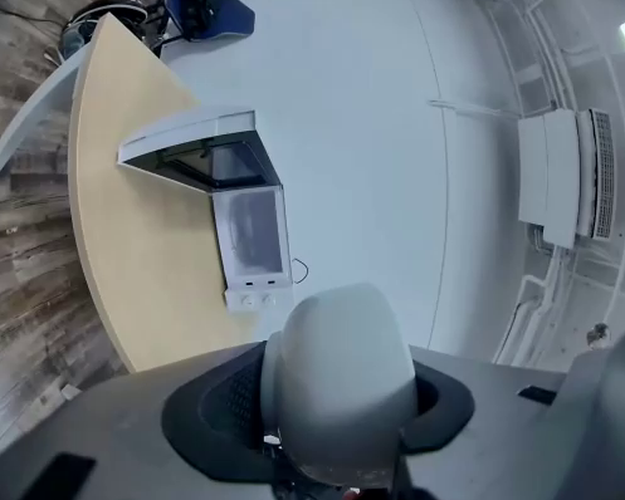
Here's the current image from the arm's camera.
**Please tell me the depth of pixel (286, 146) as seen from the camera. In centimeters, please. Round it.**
around 101 centimeters

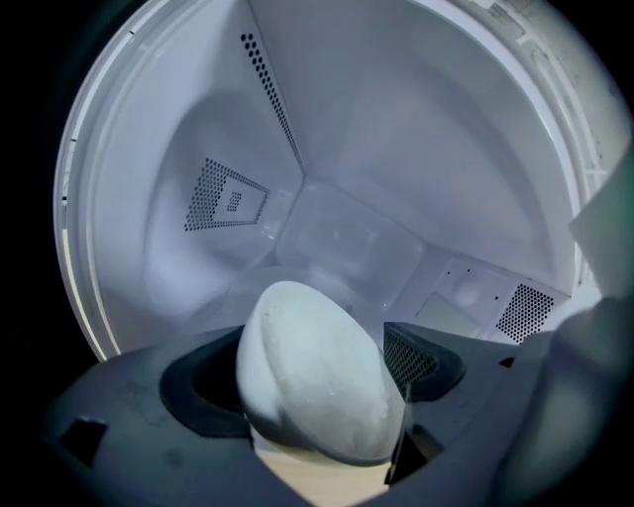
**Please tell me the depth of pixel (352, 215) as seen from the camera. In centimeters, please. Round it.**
around 28 centimeters

